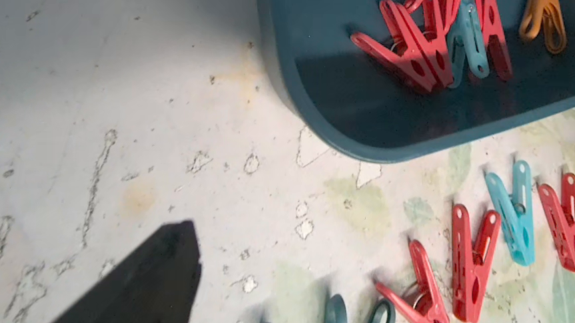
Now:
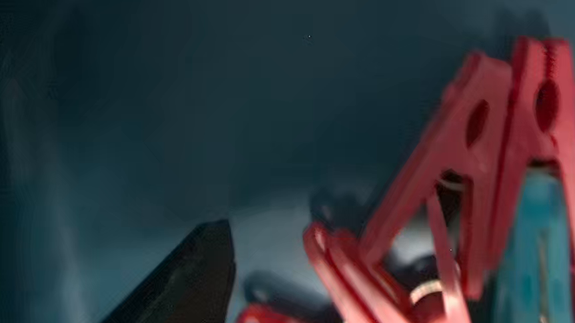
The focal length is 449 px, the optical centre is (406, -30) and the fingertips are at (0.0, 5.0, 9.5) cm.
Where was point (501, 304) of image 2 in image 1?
[455, 36]
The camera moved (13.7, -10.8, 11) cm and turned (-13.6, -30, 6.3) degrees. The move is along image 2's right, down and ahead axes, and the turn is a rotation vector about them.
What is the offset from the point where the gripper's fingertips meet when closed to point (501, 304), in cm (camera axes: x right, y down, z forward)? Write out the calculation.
Same point in image 1: (455, 36)
Lens distortion: small
With the camera's turn undone = (455, 36) rotated by (13.6, 30, -6.3) degrees = (737, -93)
Shift in y = -93 - 304 = -397 px
Pixels from centre = -93 - (-30) = -63 px
Depth = (focal length * move down - pixels from centre * move ahead) / shift = (449 * (-10.8) - (-63) * 11) / (-397) = (-4849.2 - (-693)) / (-397) = -4156.2 / (-397) = 10.5 cm
Right of the camera ≈ 2.2 cm
Down from the camera ≈ 7.3 cm
Offset = (right, down, depth) - fingertips = (2.2, 7.3, 10.5) - (0.0, 5.0, 9.5) = (2.2, 2.3, 1.0) cm
Would the fingertips close on that exact spot? no
